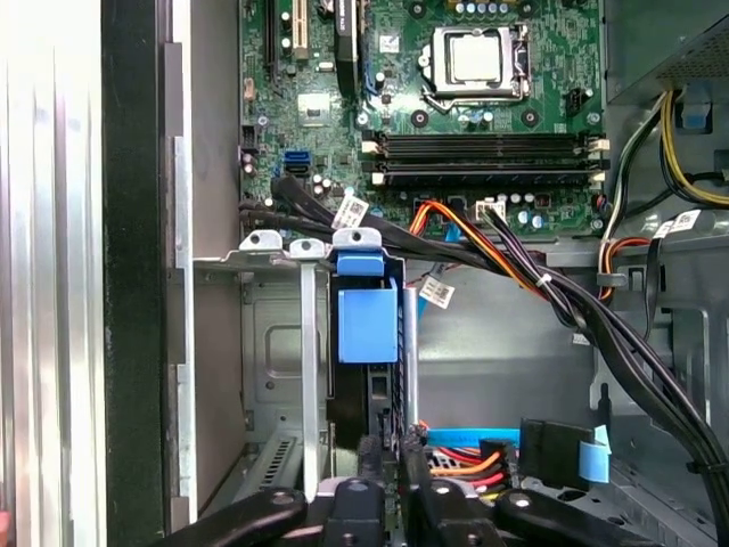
- what is distance of the point at (398, 264) to the camera
Roughly is fine.
- 17 centimeters
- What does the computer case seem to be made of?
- It seems to be made of grey sheet metal.
- Estimate the distance that separates the point at (18, 139) and the spot @ (365, 331). Roughly is fine.
- 31 centimeters
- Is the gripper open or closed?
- The gripper looks closed or nearly closed, with its fingertips close together.
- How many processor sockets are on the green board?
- Just one.
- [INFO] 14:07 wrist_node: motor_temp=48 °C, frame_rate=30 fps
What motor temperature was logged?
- The logged motor temperature was 48 °C.
- For this image, determine the depth of the spot @ (365, 331). Roughly is fine.
- 16 centimeters
